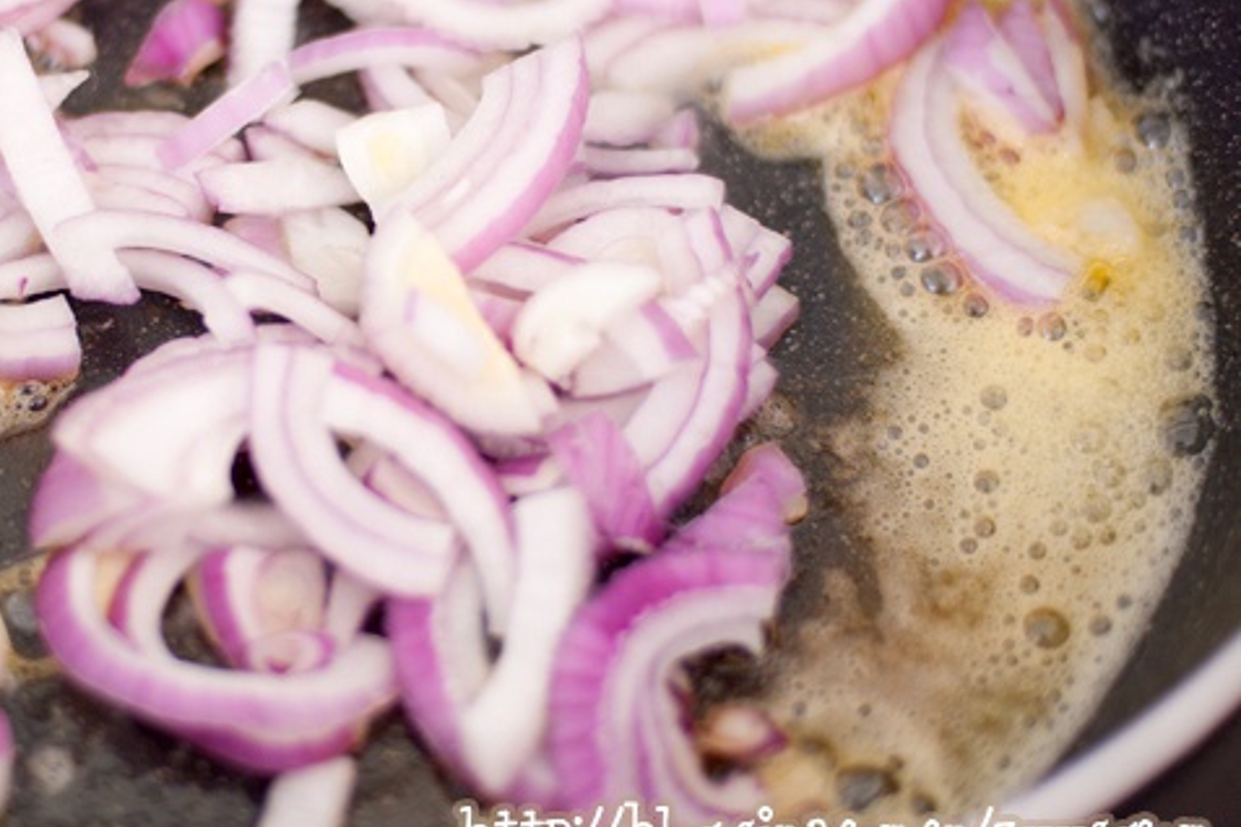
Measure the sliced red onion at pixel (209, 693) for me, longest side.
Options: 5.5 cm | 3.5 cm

5.5 cm

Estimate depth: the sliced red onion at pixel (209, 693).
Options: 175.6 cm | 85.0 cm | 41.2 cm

41.2 cm

